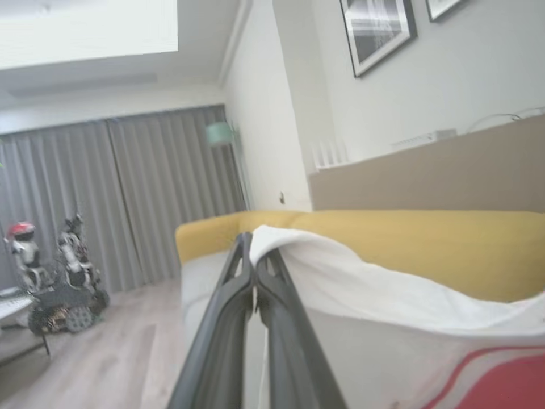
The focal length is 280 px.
How far away does the surface at column 164, row 286 sit from the point where this was shot? Measure in feet. Leave out the unit.
9.9

How far away does the surface at column 83, row 50 sit from the point where this was shot? Measure in feet. Leave out the unit.
7.6

How far away does the surface at column 105, row 141 sit from the point where this was shot? Measure in feet. Leave out the unit.
10.3

How far away does the surface at column 38, row 306 sit from the point where this was shot? Measure in feet. Leave out the unit.
7.0

How far away does the surface at column 138, row 313 sit from the point where this was shot? Measure in feet. Leave out the unit.
7.5

